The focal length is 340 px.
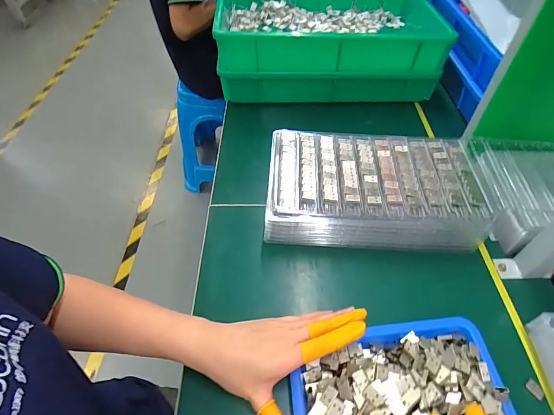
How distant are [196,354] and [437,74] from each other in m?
0.625

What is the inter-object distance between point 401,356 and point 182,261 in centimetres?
159.2

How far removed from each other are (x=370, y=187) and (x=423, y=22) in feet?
1.724

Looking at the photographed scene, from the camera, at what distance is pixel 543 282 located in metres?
0.426

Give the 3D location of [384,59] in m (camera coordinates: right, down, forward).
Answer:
(0.196, -0.270, 0.596)

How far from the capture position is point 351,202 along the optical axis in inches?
16.89

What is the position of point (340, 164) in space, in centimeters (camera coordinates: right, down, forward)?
(9.1, -6.1, 46.7)

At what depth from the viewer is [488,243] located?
469 mm

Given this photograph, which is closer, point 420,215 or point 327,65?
point 420,215

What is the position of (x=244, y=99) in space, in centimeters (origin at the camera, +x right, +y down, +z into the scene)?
(-6.5, -22.2, 69.8)

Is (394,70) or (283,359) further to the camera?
(394,70)

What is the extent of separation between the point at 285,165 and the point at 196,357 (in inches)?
10.21

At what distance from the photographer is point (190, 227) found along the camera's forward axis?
1.797m

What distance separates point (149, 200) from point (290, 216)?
53.19 inches

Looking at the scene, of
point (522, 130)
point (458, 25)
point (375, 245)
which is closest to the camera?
point (375, 245)

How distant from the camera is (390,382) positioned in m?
0.317

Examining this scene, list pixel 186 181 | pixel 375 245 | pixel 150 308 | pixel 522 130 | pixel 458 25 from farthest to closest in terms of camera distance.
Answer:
pixel 186 181 → pixel 458 25 → pixel 522 130 → pixel 375 245 → pixel 150 308

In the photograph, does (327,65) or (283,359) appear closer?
(283,359)

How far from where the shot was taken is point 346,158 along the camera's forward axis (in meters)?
0.478

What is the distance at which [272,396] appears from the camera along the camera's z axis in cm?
32.7

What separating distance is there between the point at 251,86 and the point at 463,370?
22.46 inches

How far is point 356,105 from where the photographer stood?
68.8 cm

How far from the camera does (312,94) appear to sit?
670 millimetres
